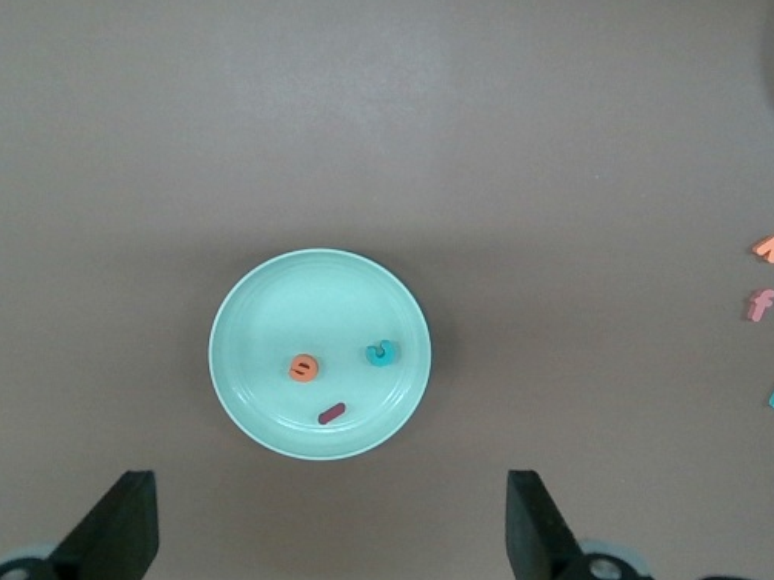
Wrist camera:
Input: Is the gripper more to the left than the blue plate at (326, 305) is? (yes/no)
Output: No
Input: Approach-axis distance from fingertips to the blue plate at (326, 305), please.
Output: 38.0 cm
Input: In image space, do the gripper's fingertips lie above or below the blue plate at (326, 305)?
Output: Below
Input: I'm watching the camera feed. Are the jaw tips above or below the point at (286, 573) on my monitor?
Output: Above
